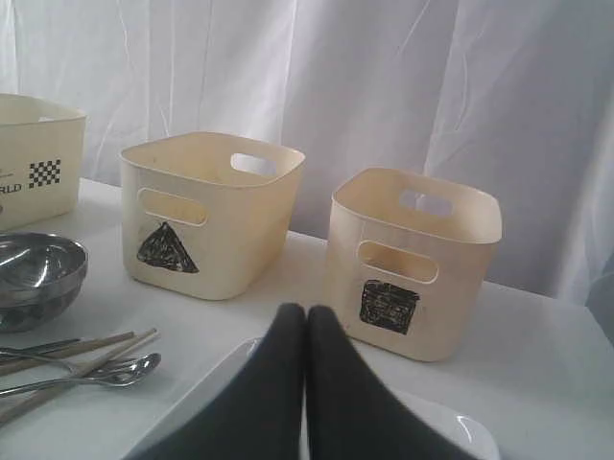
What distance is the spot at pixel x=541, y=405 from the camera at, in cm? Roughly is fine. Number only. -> 47
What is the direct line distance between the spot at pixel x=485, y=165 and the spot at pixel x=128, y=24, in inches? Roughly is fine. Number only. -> 26
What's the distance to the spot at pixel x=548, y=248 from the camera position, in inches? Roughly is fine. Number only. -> 30
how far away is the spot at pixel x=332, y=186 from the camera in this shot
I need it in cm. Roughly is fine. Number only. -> 81
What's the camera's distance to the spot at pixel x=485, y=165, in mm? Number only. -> 742
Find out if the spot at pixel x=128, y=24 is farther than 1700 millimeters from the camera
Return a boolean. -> False
